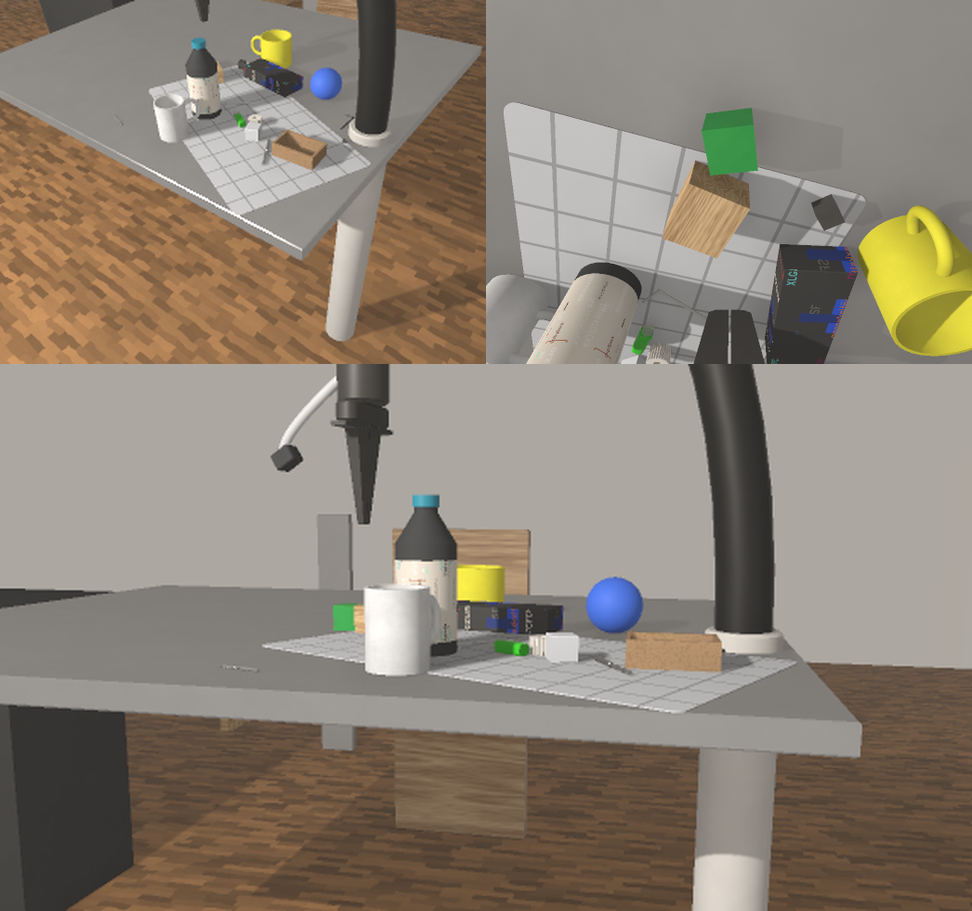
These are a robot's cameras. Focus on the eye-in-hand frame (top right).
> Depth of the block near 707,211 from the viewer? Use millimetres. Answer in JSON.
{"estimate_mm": 227}
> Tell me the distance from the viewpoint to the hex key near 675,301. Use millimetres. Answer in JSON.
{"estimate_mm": 336}
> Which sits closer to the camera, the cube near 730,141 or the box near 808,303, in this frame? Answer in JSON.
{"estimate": "cube"}
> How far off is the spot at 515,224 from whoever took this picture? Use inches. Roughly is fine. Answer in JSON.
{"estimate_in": 11}
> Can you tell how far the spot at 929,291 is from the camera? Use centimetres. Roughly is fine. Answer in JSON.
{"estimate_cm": 21}
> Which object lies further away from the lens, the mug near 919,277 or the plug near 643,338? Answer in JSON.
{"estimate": "plug"}
